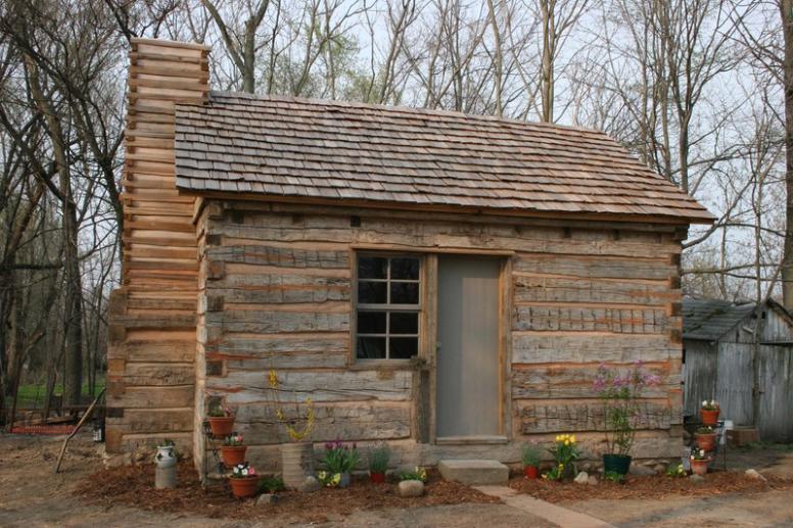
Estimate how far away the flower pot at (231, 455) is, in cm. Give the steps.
Endpoints: (219, 449), (246, 449)
Real span ≈ 27.1 cm
Apparent span = 246 − 219 = 27 px
Focal length ≈ 800 px
Distance = focal length × real span ÷ apparent span = 800 × 27.1 ÷ 27 = 803.0 cm
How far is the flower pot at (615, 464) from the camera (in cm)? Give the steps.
Endpoints: (603, 464), (630, 464)
Real span ≈ 32.2 cm
Apparent span = 630 − 603 = 27 px
Distance = focal length × real span ÷ apparent span = 800 × 32.2 ÷ 27 = 954.1 cm
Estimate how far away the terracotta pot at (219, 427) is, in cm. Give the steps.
Endpoints: (208, 421), (234, 421)
Real span ≈ 26.9 cm
Apparent span = 234 − 208 = 26 px
Distance = focal length × real span ÷ apparent span = 800 × 26.9 ÷ 26 = 827.7 cm
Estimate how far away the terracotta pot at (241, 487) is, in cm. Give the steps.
Endpoints: (228, 481), (259, 481)
Real span ≈ 31.3 cm
Apparent span = 259 − 228 = 31 px
Distance = focal length × real span ÷ apparent span = 800 × 31.3 ÷ 31 = 807.7 cm
